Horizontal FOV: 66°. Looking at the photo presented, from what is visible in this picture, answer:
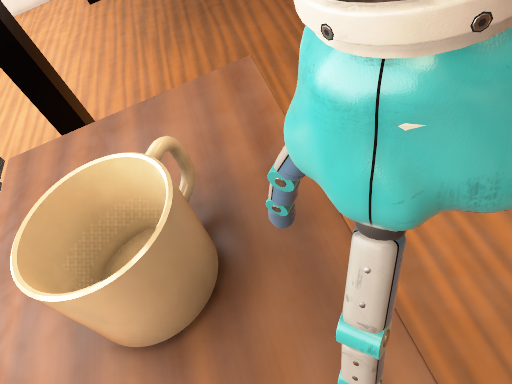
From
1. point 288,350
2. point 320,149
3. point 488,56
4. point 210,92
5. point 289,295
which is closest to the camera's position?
point 488,56

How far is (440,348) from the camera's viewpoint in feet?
2.016

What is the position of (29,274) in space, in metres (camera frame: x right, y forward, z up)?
(-0.127, 0.219, -0.046)

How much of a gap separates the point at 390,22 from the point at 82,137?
0.413 m

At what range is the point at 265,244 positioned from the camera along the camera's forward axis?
273mm

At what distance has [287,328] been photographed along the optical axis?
232mm

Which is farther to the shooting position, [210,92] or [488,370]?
[488,370]

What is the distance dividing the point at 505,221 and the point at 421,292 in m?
0.209

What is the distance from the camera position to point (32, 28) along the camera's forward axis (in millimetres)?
2130

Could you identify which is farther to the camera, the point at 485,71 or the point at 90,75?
the point at 90,75

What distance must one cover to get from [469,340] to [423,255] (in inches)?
6.25

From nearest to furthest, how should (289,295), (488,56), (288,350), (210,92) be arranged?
(488,56) < (288,350) < (289,295) < (210,92)

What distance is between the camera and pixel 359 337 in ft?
0.420

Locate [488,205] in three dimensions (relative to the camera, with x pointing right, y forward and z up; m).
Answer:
(0.060, 0.100, -0.003)

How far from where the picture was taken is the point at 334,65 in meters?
0.094

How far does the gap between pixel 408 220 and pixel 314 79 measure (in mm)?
44

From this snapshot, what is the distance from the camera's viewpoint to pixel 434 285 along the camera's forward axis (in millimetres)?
677

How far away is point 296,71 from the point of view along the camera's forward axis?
1.185 metres

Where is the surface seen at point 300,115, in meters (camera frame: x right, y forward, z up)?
(0.013, 0.113, 0.022)

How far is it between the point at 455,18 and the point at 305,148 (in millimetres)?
52

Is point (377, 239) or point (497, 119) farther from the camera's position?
point (377, 239)

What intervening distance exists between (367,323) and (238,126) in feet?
0.866

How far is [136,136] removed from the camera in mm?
399
